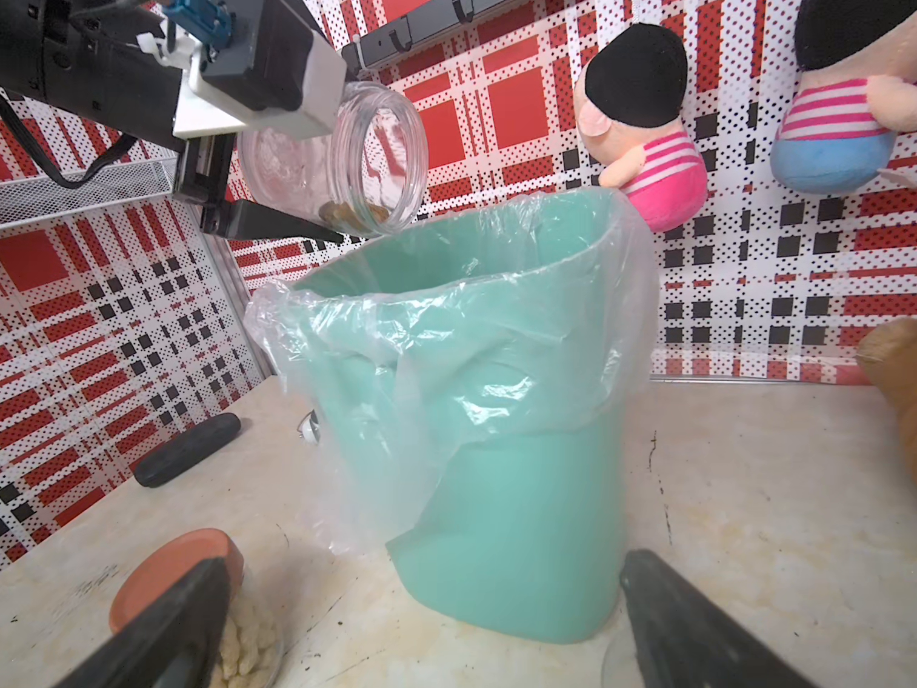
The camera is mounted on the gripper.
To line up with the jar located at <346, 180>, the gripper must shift left.
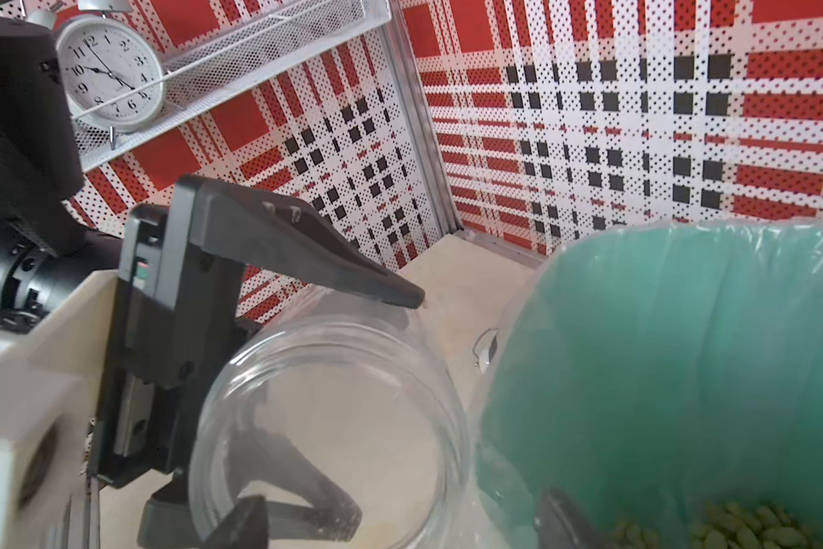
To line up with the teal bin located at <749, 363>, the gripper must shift right.
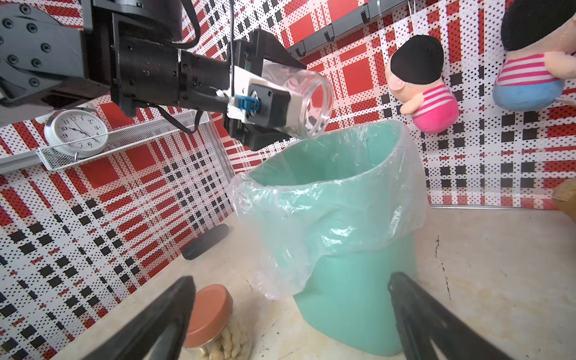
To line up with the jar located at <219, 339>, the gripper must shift left.
